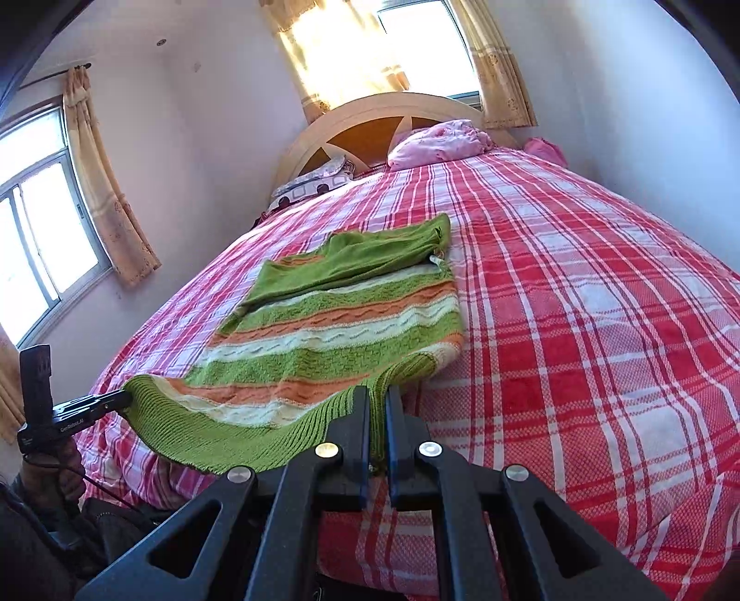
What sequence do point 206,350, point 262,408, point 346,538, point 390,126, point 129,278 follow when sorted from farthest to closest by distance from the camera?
point 390,126
point 129,278
point 206,350
point 262,408
point 346,538

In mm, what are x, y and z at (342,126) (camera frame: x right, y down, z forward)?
(-200, -1307, 1610)

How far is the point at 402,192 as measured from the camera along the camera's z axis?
87.0 centimetres

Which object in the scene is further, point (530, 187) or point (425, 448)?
point (530, 187)

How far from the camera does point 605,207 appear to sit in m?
0.39

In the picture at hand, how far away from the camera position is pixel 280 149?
5.971ft

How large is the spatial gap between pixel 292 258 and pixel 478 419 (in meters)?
0.56

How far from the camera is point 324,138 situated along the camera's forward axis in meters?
1.68

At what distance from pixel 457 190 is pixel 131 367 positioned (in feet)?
3.31

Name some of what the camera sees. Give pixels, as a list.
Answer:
- side window (42, 241)

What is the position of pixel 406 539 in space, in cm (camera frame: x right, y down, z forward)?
(2.2, 13.9, 13.8)

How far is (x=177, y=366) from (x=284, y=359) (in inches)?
11.22

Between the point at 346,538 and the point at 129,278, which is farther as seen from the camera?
the point at 129,278

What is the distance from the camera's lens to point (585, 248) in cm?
30.3

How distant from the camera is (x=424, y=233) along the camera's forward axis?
46.8 cm

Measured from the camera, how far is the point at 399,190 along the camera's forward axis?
0.91m

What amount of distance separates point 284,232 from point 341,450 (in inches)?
42.37

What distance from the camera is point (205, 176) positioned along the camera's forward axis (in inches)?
77.60
